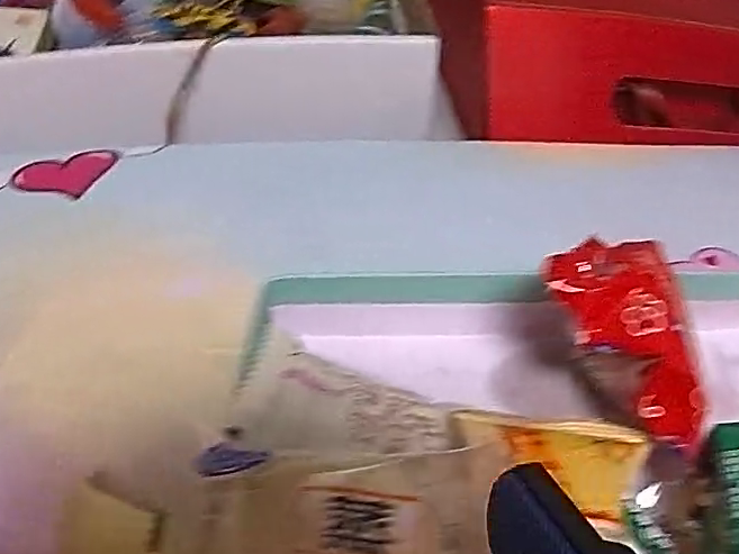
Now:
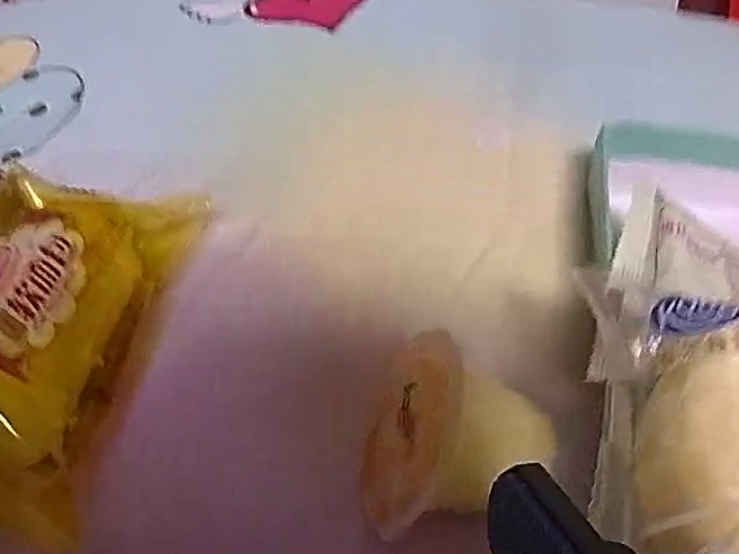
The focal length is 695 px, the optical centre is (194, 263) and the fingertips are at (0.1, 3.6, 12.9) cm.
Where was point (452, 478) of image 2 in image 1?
out of view
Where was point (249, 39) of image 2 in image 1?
[9, 210]
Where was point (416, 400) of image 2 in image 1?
[64, 522]
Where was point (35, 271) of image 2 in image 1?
out of view
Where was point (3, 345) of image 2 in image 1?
out of view
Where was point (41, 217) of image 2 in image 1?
out of view
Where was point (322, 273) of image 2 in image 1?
[32, 416]
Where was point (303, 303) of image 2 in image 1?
[14, 442]
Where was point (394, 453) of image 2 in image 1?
out of view
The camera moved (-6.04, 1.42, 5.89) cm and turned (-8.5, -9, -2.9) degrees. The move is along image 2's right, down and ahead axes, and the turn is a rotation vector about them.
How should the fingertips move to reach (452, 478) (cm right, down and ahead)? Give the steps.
Same point in image 1: out of view, so can't triangulate
Depth by eye ≈ 13.6 cm
Right of the camera ≈ 5.5 cm
Down from the camera ≈ 4.6 cm
From the fingertips = (right, down, depth) - fingertips = (5.5, 4.6, 13.6) - (0.1, 3.6, 12.9) = (5.4, 1.0, 0.7) cm
If I closed now, would that point be between the fingertips? no
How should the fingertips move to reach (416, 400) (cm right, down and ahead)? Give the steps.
Same point in image 1: (64, 522)
Lens distortion: too large to triangulate
Depth by eye ≈ 15.1 cm
Right of the camera ≈ 5.1 cm
Down from the camera ≈ 3.1 cm
From the fingertips = (right, down, depth) - fingertips = (5.1, 3.1, 15.1) - (0.1, 3.6, 12.9) = (5.0, -0.5, 2.2) cm
If I closed now, would that point be between the fingertips? no
